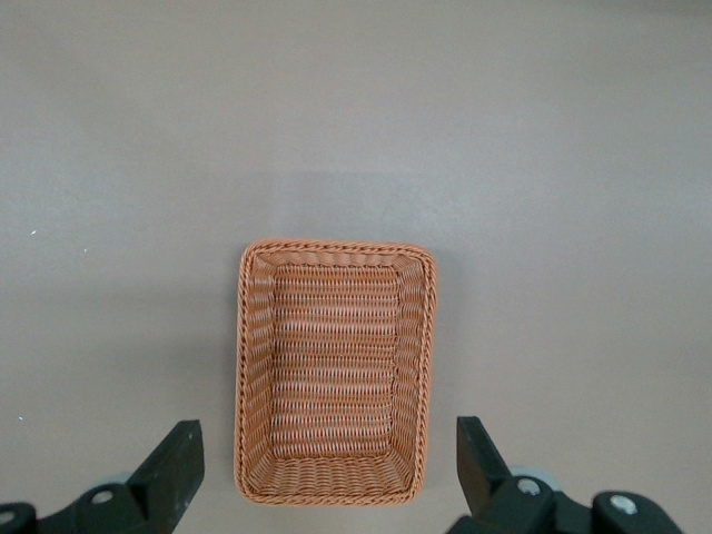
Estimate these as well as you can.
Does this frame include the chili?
No.
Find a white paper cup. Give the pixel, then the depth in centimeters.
I can't see the white paper cup here.
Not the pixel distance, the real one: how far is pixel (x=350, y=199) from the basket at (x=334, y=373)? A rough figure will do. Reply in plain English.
Straight line: 24 cm.
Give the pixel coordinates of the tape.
No tape in view, so I can't say.
